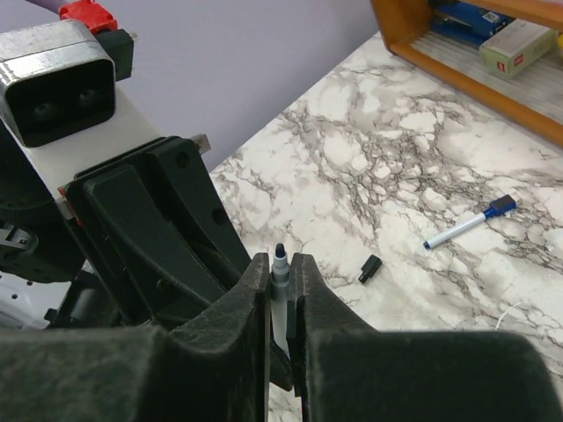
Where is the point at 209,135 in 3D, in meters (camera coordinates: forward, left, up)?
(0.748, 0.138, 0.146)

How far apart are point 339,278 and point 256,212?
198 mm

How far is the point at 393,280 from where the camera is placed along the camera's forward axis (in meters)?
0.417

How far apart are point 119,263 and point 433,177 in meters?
0.398

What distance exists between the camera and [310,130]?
65.5cm

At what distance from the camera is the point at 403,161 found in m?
0.510

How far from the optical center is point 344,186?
537 mm

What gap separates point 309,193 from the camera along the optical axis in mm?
565

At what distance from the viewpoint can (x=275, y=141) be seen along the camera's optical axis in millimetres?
689

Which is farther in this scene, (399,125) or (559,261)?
(399,125)

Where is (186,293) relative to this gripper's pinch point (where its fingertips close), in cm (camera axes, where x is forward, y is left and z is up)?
(1.8, 4.2, -1.6)

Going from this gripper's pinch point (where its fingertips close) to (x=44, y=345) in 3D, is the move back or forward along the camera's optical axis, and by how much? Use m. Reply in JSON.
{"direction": "back", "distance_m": 0.115}

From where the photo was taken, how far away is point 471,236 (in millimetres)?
400

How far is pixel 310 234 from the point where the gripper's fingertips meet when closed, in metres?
0.370

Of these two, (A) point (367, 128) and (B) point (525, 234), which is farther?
(A) point (367, 128)

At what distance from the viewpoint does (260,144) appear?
27.73 inches

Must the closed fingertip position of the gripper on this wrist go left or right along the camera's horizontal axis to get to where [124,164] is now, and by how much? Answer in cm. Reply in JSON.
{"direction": "left", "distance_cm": 7.2}

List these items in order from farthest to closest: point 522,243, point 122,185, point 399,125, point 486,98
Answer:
point 399,125 → point 486,98 → point 522,243 → point 122,185

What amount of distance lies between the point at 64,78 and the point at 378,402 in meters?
0.163

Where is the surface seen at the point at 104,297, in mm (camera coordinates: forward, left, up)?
(454, 206, -101)

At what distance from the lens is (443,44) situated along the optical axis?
0.593 m

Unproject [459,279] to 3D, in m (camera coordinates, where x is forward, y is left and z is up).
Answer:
(0.380, -0.183, -0.070)

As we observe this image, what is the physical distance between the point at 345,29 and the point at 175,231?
714 millimetres

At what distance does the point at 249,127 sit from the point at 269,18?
20.1cm

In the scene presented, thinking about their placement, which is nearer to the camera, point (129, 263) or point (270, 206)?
point (129, 263)

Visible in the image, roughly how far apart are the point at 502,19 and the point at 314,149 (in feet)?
1.055

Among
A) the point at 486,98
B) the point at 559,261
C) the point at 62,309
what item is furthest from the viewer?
the point at 486,98
